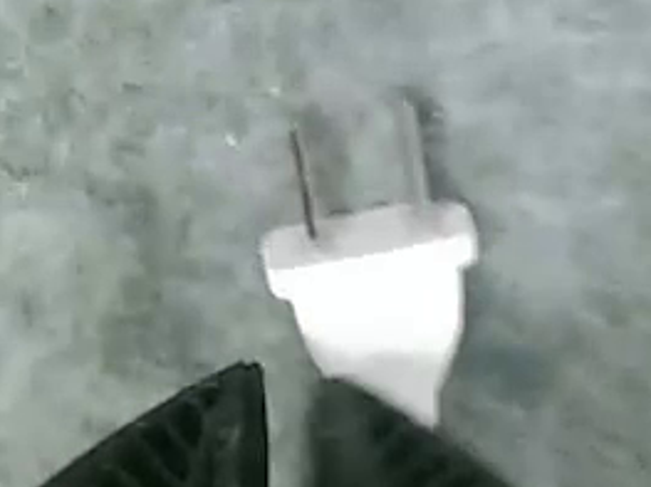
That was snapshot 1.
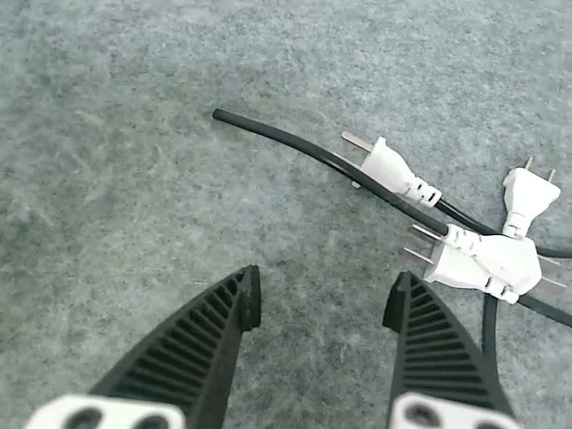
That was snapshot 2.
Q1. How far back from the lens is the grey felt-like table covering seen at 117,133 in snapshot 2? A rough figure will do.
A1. 19cm

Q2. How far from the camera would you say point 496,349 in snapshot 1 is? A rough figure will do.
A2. 14cm

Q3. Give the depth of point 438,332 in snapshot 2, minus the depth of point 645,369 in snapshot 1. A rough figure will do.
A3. -5cm

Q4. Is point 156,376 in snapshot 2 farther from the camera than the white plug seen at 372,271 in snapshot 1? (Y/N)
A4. N

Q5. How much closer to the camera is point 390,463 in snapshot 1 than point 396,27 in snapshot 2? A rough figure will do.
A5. 13cm

